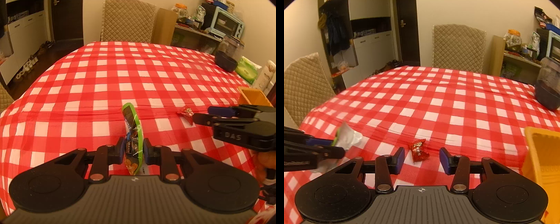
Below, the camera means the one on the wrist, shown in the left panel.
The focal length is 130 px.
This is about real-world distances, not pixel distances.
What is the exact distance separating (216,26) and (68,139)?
136.5 centimetres

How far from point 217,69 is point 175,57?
0.196m

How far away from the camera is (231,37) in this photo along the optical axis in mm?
376

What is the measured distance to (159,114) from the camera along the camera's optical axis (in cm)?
24.2

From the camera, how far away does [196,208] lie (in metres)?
0.036

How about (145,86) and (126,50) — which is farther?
(126,50)

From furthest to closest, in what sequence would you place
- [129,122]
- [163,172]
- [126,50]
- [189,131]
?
[126,50], [189,131], [129,122], [163,172]

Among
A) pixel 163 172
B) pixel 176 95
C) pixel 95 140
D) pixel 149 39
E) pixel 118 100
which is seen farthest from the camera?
pixel 149 39

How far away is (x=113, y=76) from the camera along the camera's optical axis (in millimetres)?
305

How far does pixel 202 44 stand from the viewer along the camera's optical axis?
1160 mm

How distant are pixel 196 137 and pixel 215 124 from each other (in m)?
0.077

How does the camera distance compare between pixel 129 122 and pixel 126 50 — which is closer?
pixel 129 122

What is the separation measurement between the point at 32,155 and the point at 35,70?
6.887 feet

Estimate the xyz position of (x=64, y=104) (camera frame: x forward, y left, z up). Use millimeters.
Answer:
(227, 137, 9)

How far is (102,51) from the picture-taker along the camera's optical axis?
39.9 centimetres

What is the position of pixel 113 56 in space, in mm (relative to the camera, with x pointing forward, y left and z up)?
(375, 64, 164)

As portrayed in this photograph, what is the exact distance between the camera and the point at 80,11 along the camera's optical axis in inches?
74.25

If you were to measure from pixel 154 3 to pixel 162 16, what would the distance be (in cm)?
16.1

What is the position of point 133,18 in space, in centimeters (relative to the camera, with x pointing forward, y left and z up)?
(85.0, 0.6, 72.4)

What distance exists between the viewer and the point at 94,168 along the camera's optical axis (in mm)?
67

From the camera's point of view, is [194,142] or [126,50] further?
[126,50]

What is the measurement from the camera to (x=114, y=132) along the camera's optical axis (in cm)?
20.4

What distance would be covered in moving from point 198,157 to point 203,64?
1.554 ft
